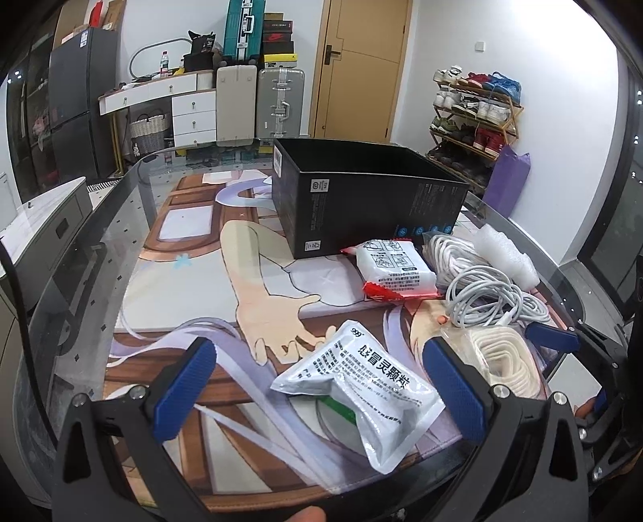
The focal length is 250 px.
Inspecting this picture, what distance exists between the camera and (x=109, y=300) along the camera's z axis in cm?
14.3

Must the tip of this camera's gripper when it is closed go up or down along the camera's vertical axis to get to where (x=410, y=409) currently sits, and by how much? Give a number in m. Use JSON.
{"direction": "down", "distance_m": 0.037}

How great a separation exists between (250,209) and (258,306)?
138 mm

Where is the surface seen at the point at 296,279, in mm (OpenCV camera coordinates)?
(-18, 9, 187)

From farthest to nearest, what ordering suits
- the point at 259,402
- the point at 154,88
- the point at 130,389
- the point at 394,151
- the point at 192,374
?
1. the point at 154,88
2. the point at 394,151
3. the point at 259,402
4. the point at 192,374
5. the point at 130,389

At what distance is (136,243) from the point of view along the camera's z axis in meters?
0.203

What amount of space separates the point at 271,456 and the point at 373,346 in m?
0.085

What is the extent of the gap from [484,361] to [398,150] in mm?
272

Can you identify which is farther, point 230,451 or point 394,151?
point 394,151

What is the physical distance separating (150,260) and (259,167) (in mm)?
252

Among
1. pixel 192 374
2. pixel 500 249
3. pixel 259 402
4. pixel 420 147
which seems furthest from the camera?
pixel 420 147

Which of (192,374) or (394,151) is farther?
(394,151)

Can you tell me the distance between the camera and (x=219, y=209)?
0.256 metres

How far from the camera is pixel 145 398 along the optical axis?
0.060 meters

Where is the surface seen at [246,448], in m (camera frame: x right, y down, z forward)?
(-0.036, 0.088, 0.092)

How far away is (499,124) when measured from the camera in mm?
1017

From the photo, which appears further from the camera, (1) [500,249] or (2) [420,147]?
(2) [420,147]

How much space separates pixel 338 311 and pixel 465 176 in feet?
5.625

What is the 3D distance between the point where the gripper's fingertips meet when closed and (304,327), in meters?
0.026

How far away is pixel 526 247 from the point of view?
1.043 feet

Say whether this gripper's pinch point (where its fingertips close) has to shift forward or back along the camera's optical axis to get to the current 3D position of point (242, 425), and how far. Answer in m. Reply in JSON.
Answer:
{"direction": "back", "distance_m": 0.029}

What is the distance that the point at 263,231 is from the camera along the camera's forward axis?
0.760 ft

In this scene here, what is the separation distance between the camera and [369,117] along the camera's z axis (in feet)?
7.410

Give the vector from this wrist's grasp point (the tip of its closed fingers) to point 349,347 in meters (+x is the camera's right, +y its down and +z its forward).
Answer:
(0.017, 0.012, 0.006)

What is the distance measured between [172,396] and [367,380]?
0.317ft

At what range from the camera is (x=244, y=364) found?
12.9 cm

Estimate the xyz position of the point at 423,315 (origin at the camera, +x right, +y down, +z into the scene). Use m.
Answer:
(0.077, 0.037, 0.172)
